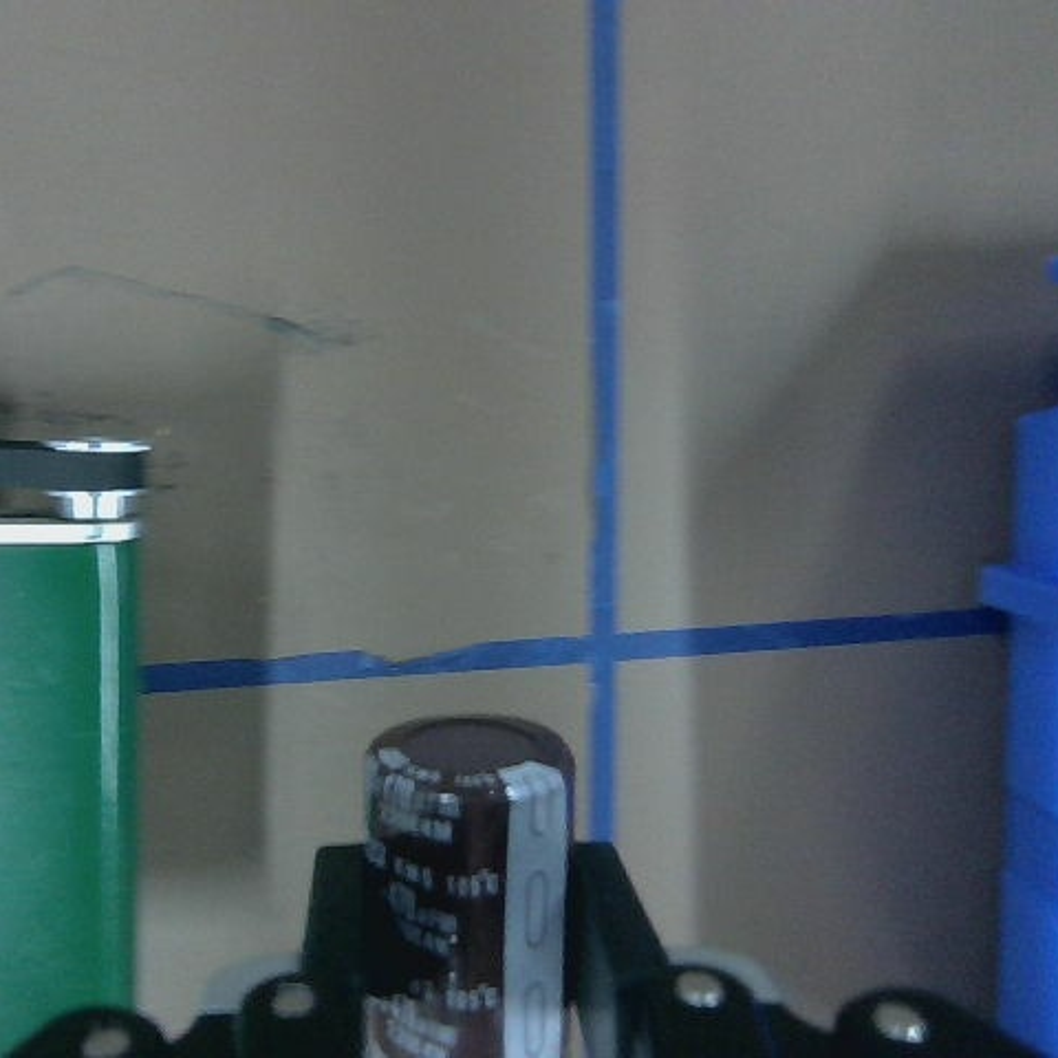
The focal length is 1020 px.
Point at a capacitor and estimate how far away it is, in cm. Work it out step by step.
Location: (468, 799)
Edge pixels: (364, 887), (565, 887)
Size in pixels = 565 - 364 = 201 px
True size ~ 2.8 cm
Depth = focal length * true size / size in pixels = 1020 * 2.8 / 201 = 14.2 cm
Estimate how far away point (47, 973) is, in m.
0.283
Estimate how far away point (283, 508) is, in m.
0.334
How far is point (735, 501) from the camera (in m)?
0.350
